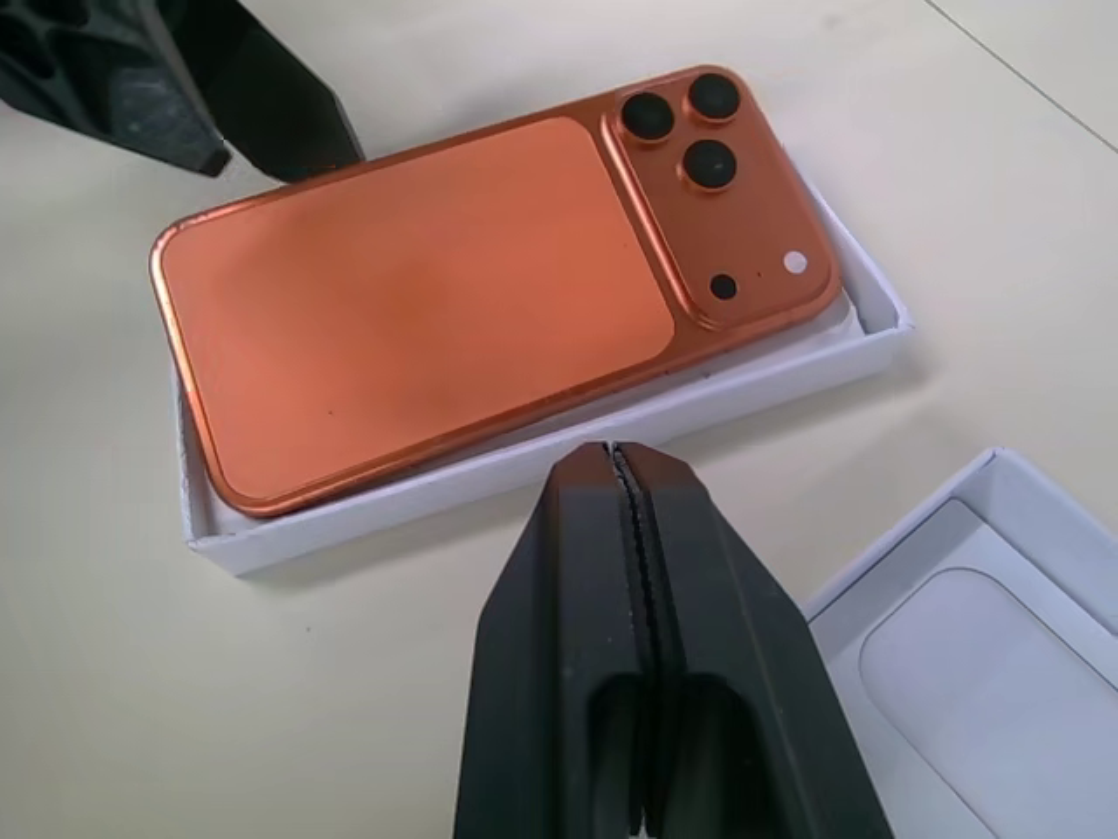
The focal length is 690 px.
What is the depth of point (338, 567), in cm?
17.5
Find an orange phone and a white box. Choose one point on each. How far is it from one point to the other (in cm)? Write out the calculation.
Orange phone: pixel (626, 214), depth ≈ 18.5 cm
White box: pixel (851, 341), depth ≈ 17.9 cm
Offset in the image plane ≈ 6.8 cm
Depth offset = 18.5 - 17.9 = 0.6 cm
Straight-line distance = √(offset in the image plane² + depth offset²) = √(6.8² + 0.6²) = 6.8 cm
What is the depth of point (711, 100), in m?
0.195
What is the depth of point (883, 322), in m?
0.190
